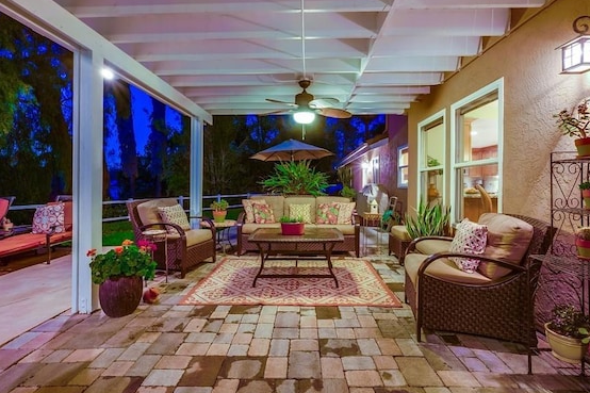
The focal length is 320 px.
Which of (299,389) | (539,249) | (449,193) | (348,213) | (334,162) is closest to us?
(299,389)

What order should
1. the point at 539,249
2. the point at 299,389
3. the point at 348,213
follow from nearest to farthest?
the point at 299,389
the point at 539,249
the point at 348,213

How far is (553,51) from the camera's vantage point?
2499 millimetres

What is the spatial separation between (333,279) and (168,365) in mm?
2246

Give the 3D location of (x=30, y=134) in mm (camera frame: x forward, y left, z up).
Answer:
(6521, 5426, 1276)

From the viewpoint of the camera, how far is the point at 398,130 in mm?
7664

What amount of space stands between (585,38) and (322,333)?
2.78 m

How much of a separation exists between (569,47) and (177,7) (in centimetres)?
305

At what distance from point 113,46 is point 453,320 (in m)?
4.17

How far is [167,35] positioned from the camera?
324 cm

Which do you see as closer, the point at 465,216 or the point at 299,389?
the point at 299,389

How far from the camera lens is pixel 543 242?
90.3 inches

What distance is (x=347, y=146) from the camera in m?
22.6

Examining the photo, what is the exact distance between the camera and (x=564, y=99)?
242 centimetres

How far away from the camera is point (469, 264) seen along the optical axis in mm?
2578

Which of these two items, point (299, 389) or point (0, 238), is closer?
point (299, 389)

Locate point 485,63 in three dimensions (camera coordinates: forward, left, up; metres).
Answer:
(3.54, -2.17, 1.52)

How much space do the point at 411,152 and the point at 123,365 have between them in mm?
5681

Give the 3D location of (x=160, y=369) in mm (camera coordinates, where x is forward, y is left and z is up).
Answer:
(2102, 871, -1113)

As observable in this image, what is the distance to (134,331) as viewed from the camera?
2.63 metres

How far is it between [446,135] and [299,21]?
2745mm

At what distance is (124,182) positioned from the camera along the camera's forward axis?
1791 centimetres

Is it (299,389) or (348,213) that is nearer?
(299,389)
